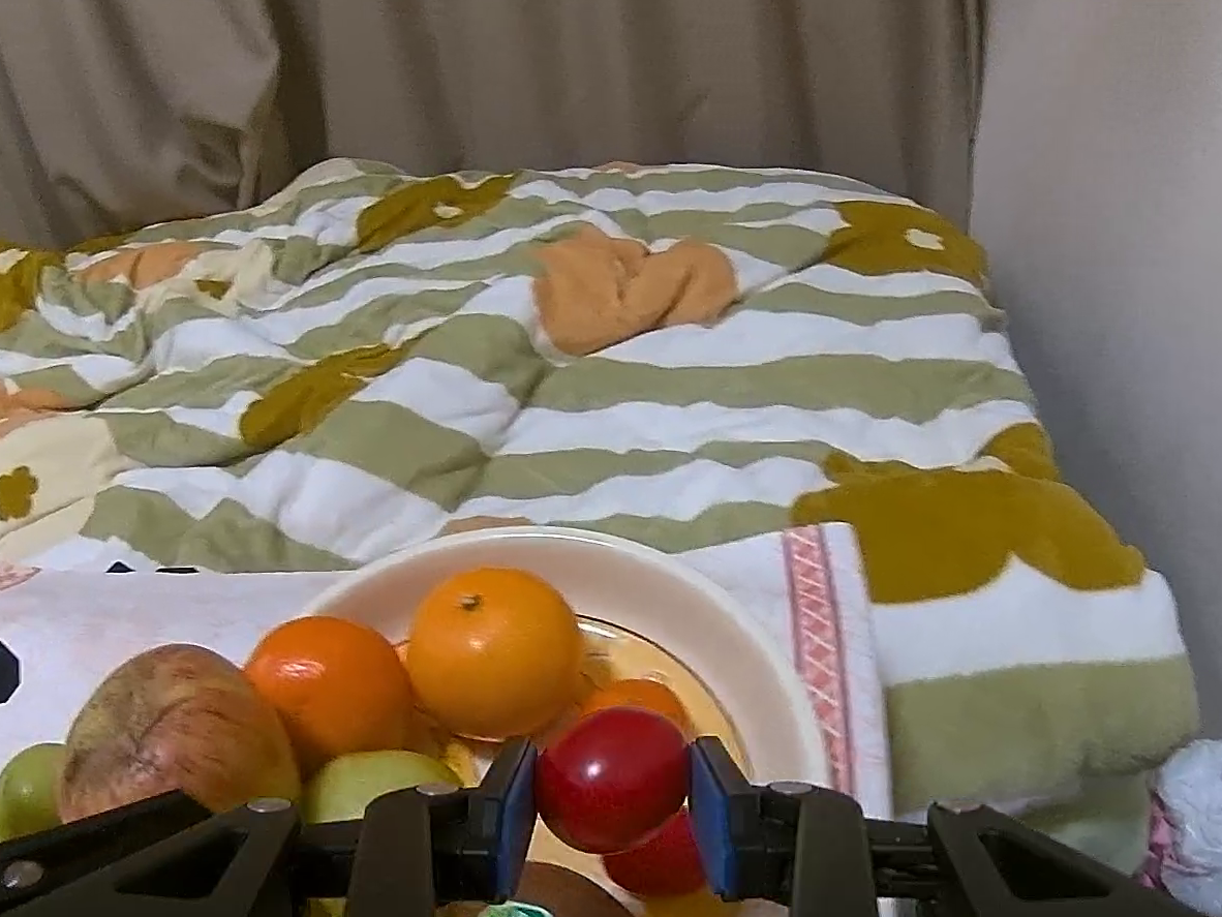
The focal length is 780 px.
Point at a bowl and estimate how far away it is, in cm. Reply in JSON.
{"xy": [616, 582], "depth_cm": 27.7}
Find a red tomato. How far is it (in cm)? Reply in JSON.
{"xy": [616, 773], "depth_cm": 13.1}
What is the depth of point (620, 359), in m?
0.741
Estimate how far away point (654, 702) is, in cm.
23.2
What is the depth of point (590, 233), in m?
0.830
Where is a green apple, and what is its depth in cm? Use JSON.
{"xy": [25, 792], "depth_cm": 20.8}
